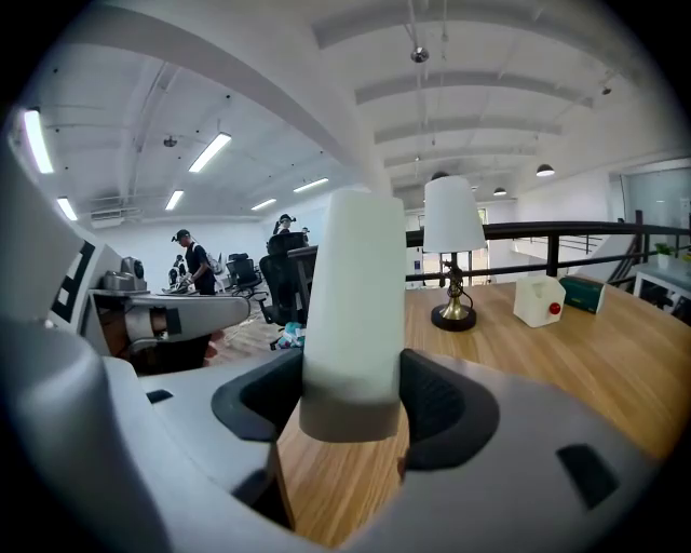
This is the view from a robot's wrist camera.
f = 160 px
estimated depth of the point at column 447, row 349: 32 cm.
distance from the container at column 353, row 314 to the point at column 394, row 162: 606 cm.
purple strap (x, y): No purple strap in this image.
